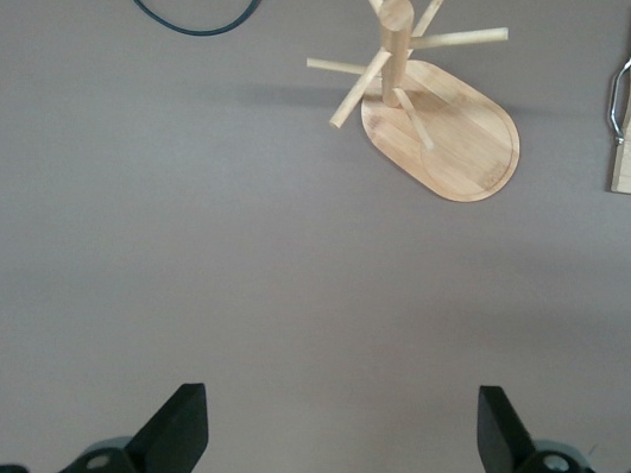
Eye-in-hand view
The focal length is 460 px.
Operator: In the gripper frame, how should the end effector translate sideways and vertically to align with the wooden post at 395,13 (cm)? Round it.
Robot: 3 centimeters right; 20 centimeters up
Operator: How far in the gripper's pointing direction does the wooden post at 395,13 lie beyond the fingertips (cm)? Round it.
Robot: 17 centimeters
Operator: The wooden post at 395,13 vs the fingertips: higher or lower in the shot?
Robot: higher
